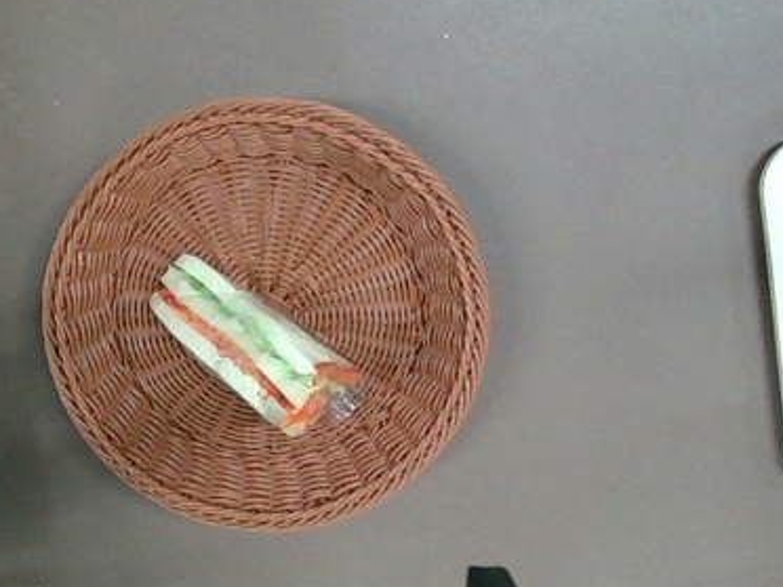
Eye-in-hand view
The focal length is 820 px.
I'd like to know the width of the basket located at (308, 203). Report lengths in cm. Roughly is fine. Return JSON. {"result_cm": 29}
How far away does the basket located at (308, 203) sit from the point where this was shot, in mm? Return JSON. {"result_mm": 555}
